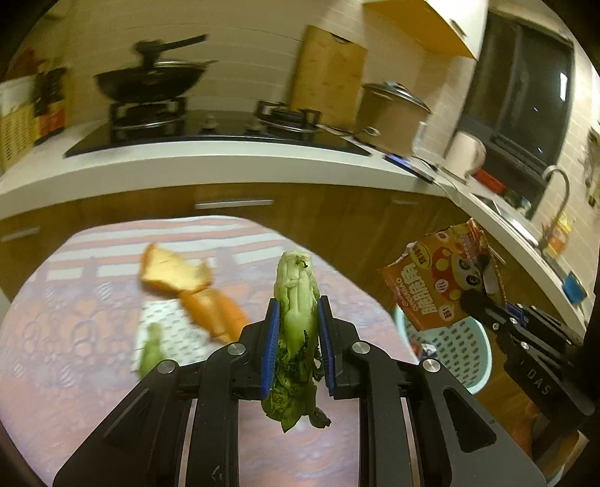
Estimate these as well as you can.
Check whether the distance from the camera to the wilted green vegetable stalk at <296, 311> is below 7.8 centimeters. (yes/no)
no
Where along the depth axis is the surface at <179, 384>, counting from the camera in cm? Answer in a sentence.
The estimated depth of the surface at <179, 384> from the camera is 6.0 centimeters.
I need to know which of the basket at <458, 348> and the white dotted paper at <176, 333> is farther from the camera. Answer in a sentence.
As for the basket at <458, 348> and the white dotted paper at <176, 333>, the farther away is the basket.
What distance is the surface at <362, 357> from the camera at in cm? Answer in a sentence.
The surface at <362, 357> sits 7.1 centimeters from the camera.
The surface at <477, 298> or the surface at <205, 371>, which one's closer? Answer in a sentence.
Between the surface at <205, 371> and the surface at <477, 298>, the one more in the foreground is the surface at <205, 371>.
